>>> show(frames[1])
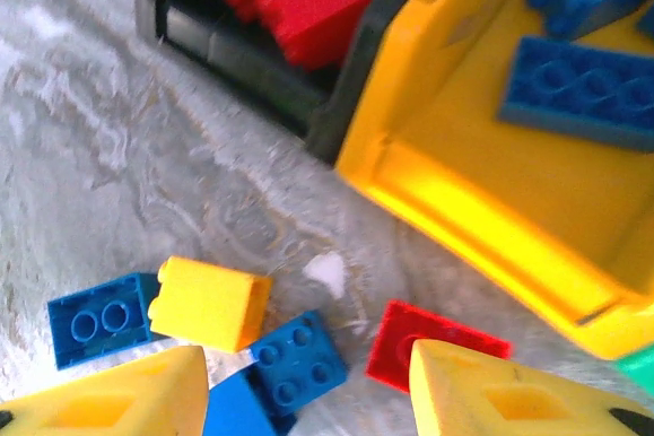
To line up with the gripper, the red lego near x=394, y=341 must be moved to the left in this image.
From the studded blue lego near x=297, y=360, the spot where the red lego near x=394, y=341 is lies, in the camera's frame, 3.8 cm right, 1.0 cm up and 0.7 cm back.
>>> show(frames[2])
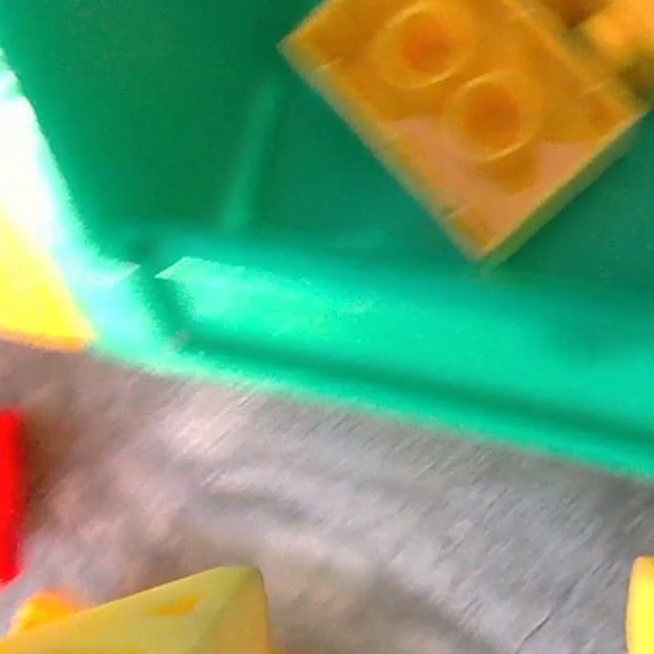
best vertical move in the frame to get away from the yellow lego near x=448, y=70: down
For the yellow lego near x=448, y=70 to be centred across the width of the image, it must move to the left.
